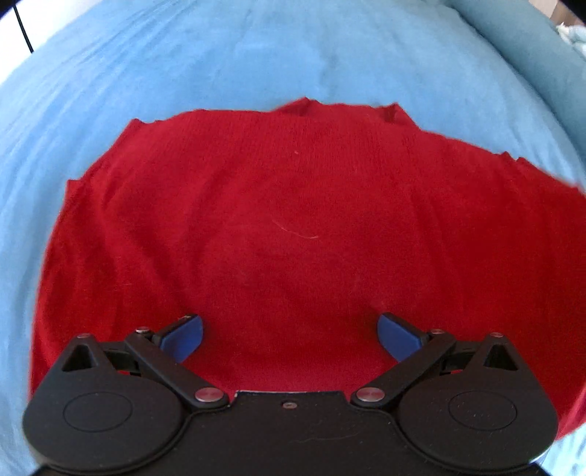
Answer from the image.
Does the spot at pixel (164, 152) sit beyond the 100 millimeters mark from the camera? True or false?
True.

At what distance from the camera does the spot at pixel (248, 238) appear (millimeters)? Digits only.
153

How far apart, point to point, are the spot at pixel (248, 238) and the spot at pixel (235, 202) (millimeters)? Digits only.
28

how far is the spot at pixel (138, 255) from the spot at pixel (164, 152) in real life
I need it in millimeters. Digits only.
83

What is the range offset of the spot at pixel (509, 179) behind the spot at pixel (138, 255) (millimeters)? Digits only.
47

